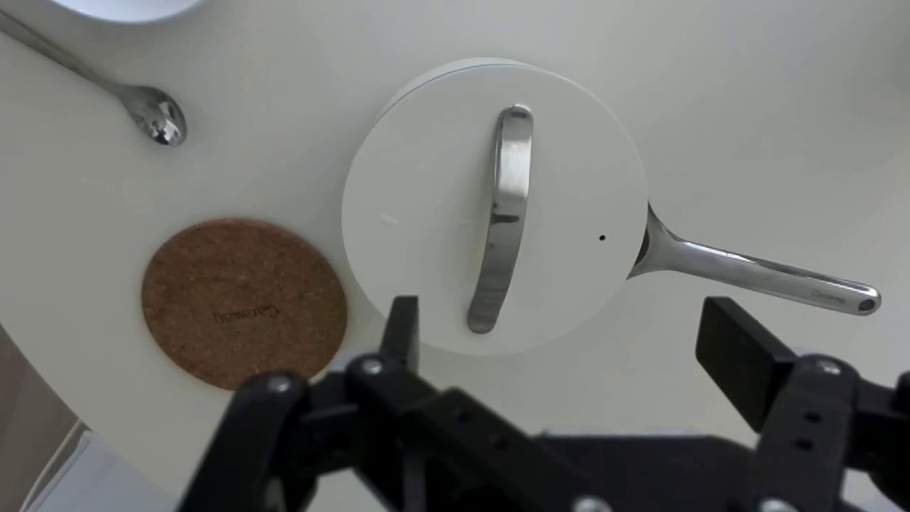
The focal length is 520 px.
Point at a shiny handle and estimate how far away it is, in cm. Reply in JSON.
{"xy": [516, 119], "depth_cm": 30.9}
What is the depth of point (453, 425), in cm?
8.9
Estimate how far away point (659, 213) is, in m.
0.48
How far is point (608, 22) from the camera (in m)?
0.41
